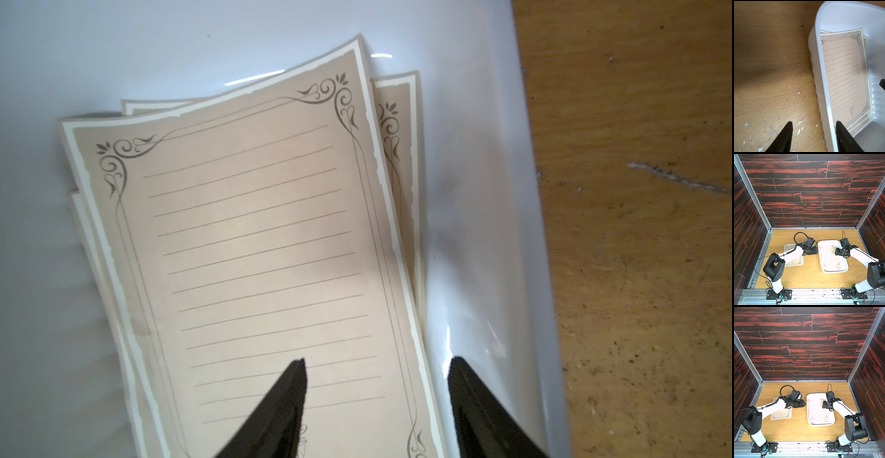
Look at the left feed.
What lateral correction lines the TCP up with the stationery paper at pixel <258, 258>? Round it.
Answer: Left 3 inches.
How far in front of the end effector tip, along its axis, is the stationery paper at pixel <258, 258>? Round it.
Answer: Approximately 3 inches.
